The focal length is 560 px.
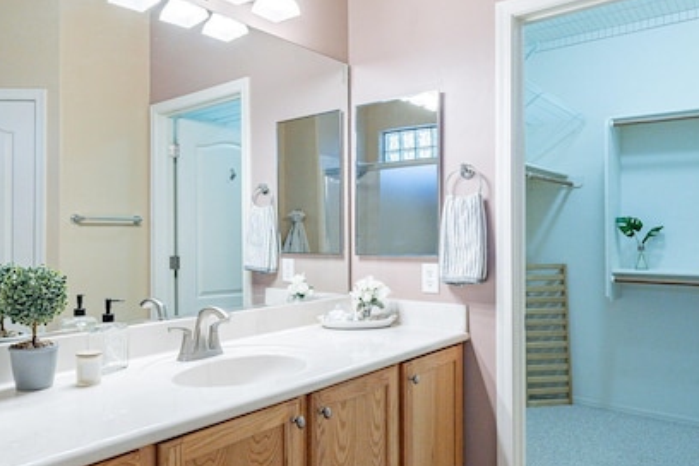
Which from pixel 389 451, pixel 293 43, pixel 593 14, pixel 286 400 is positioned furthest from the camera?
pixel 593 14

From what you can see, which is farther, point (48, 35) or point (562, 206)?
point (562, 206)

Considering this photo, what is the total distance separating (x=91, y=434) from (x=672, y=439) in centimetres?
343

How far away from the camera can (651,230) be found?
12.3 feet

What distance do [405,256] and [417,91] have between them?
2.20ft

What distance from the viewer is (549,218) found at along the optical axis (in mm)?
4127

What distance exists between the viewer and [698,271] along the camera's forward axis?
11.6 ft

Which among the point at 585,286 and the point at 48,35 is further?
the point at 585,286

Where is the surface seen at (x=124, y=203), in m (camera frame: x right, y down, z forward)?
(-0.70, -0.09, 1.69)

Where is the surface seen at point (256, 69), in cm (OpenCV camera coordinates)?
(-37, -63, 216)

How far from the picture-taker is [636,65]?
3772 millimetres

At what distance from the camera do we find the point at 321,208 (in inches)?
97.1

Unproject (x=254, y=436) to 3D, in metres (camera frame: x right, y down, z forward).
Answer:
(-0.22, 0.47, 1.28)

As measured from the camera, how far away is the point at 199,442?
3.76 feet

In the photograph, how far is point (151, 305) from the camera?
1739 millimetres

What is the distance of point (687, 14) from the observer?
3576 mm

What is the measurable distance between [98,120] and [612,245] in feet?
10.6

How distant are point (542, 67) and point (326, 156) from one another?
2.39 m

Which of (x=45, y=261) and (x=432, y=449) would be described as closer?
(x=45, y=261)

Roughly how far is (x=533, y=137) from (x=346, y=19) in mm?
1724

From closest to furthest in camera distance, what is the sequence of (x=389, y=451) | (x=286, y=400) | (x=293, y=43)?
(x=286, y=400), (x=389, y=451), (x=293, y=43)

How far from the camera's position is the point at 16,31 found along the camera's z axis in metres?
1.43

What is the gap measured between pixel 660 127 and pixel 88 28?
11.4 ft
